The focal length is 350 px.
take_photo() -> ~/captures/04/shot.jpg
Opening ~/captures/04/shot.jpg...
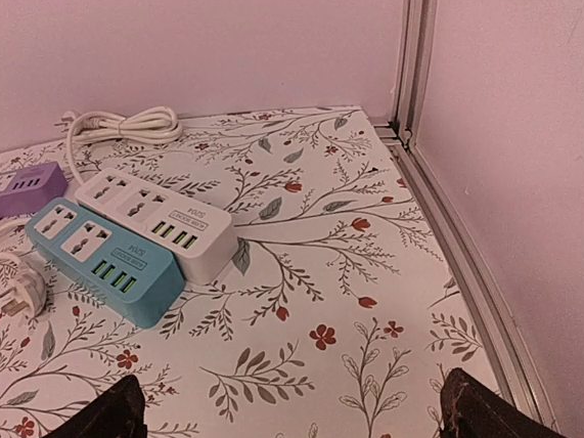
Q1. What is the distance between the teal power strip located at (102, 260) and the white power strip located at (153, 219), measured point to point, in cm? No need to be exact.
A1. 5

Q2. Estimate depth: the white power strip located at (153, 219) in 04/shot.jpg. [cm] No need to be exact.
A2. 25

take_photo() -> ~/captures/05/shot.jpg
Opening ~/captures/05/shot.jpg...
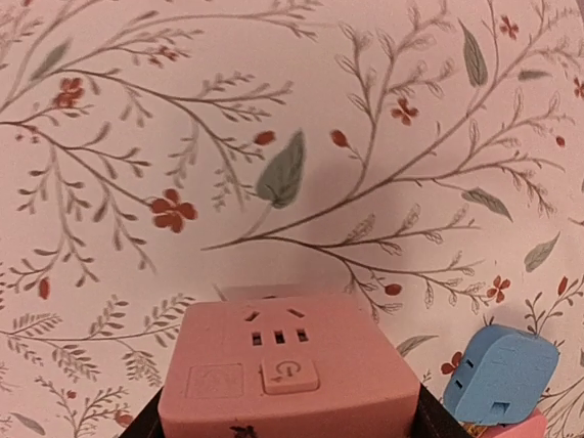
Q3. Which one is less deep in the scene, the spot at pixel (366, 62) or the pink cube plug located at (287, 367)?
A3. pink cube plug located at (287, 367)

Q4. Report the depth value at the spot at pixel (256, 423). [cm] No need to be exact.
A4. 6

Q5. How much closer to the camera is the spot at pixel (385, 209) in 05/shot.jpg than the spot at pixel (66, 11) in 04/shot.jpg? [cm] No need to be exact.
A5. 16

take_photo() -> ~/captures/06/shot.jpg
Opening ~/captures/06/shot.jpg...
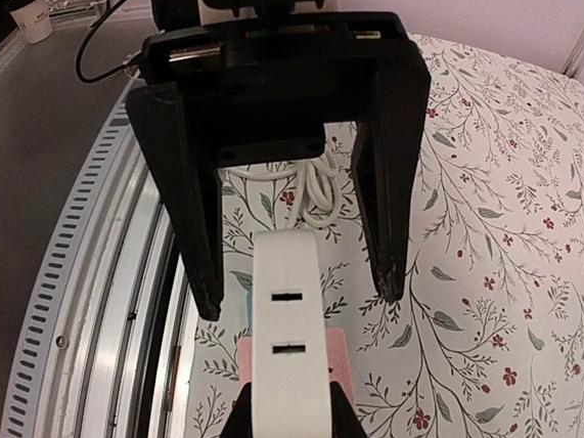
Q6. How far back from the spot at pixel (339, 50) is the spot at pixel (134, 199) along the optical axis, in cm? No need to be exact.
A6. 22

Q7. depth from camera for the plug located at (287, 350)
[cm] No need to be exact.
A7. 7

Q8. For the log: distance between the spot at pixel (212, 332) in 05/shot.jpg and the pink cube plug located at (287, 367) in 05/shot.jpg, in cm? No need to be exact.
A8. 3

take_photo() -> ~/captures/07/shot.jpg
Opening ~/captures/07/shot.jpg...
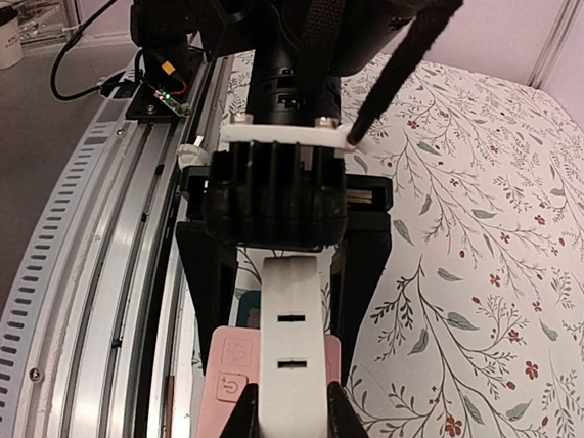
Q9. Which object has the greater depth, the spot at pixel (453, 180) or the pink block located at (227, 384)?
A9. spot at pixel (453, 180)

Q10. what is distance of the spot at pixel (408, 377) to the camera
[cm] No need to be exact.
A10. 23

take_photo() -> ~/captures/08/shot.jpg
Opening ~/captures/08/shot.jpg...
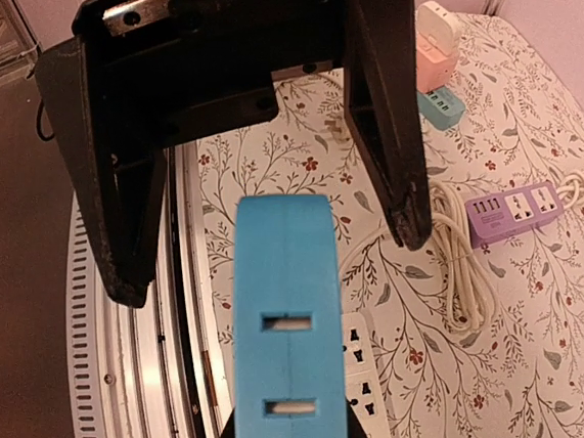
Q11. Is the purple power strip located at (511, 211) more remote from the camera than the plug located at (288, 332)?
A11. Yes

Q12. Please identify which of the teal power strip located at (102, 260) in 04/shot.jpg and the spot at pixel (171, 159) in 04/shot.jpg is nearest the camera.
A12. teal power strip located at (102, 260) in 04/shot.jpg

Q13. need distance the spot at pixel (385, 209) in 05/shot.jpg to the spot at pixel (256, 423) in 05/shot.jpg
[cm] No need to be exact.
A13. 11

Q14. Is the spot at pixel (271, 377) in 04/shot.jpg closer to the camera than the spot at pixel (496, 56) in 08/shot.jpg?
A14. Yes

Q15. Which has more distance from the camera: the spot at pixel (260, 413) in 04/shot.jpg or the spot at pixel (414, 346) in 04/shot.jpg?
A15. spot at pixel (414, 346) in 04/shot.jpg

